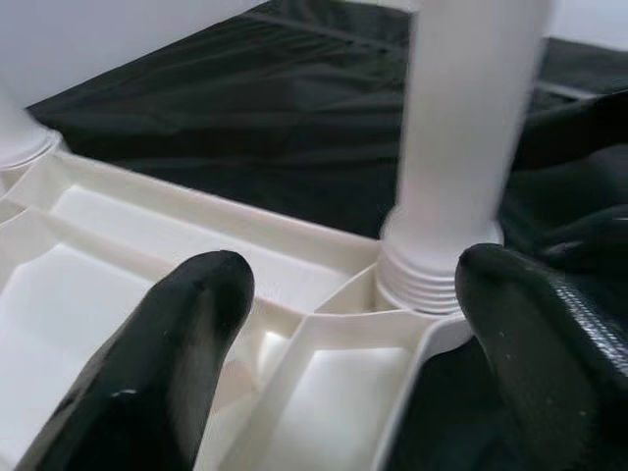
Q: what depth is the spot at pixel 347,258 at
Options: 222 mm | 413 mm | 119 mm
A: 222 mm
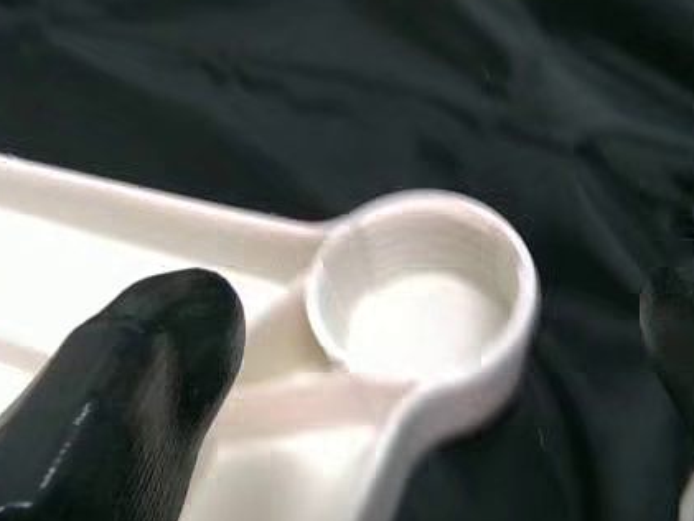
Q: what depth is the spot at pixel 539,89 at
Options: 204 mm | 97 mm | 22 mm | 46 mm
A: 204 mm
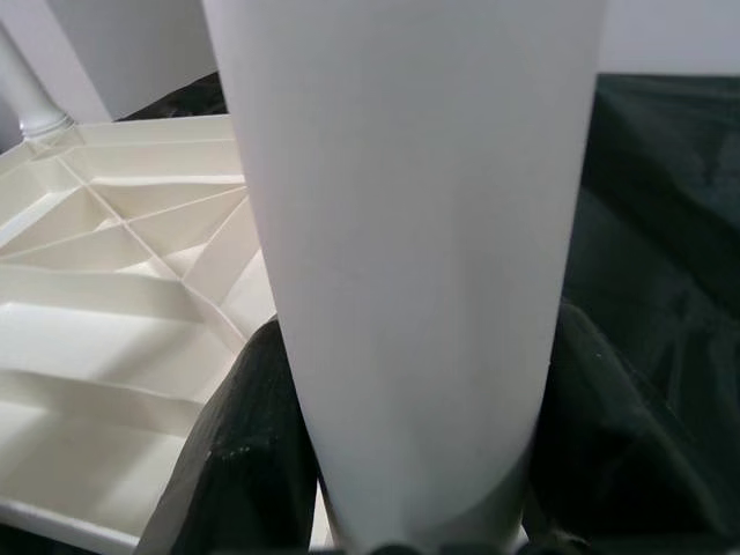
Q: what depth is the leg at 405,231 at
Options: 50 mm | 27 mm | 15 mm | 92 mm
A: 50 mm
